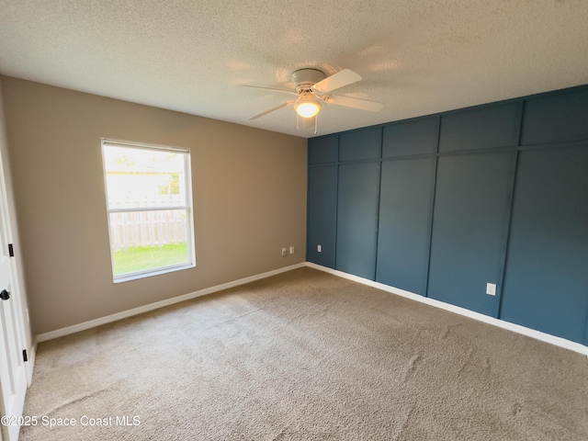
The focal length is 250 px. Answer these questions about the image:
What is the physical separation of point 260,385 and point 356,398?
714 millimetres

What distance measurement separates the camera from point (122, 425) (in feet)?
5.24

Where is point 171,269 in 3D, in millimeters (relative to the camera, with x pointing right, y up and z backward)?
(-1600, -641, -3291)

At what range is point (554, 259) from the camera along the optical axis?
2465 millimetres

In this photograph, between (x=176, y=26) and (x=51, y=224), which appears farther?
(x=51, y=224)

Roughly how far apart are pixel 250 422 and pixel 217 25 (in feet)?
8.02

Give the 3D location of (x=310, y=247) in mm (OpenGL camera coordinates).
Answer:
(314, -529, -4922)

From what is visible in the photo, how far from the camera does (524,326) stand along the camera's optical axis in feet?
8.72

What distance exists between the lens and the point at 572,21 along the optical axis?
1.40m

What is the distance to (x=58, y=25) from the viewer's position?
4.83 ft

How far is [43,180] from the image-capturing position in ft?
7.76

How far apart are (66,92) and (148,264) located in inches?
77.5

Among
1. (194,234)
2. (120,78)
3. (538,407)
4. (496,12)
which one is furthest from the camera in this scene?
(194,234)

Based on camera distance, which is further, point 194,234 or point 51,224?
point 194,234

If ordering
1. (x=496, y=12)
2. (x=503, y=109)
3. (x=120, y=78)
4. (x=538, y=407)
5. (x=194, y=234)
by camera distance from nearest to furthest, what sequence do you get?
(x=496, y=12) → (x=538, y=407) → (x=120, y=78) → (x=503, y=109) → (x=194, y=234)

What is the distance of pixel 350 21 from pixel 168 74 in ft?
5.01

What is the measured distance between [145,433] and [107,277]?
1.81 meters

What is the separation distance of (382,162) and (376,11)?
253 centimetres

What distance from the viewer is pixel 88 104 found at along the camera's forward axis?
8.36 feet

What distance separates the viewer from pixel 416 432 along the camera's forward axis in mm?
1560

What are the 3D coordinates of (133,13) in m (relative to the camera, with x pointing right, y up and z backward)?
(-0.87, 1.13, -1.37)

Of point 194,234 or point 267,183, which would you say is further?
point 267,183

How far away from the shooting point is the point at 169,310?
3.12 metres
